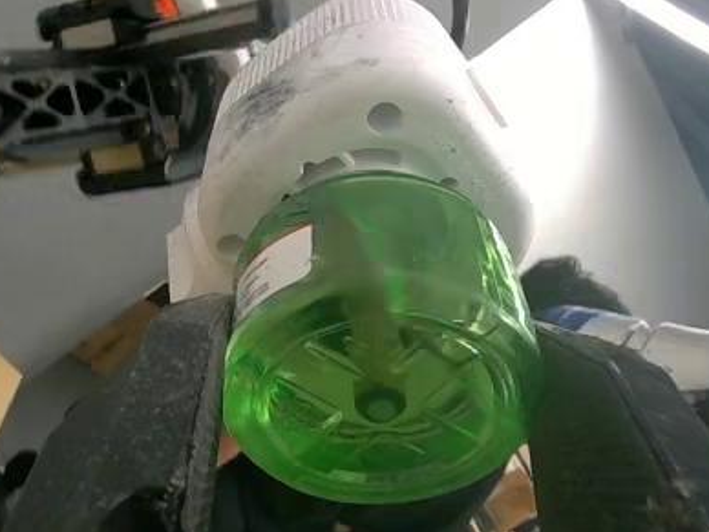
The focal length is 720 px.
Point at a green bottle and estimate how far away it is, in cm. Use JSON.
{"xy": [384, 381], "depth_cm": 9.4}
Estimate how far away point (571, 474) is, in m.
0.083
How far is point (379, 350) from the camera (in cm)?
9.1
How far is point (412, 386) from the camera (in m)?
0.095
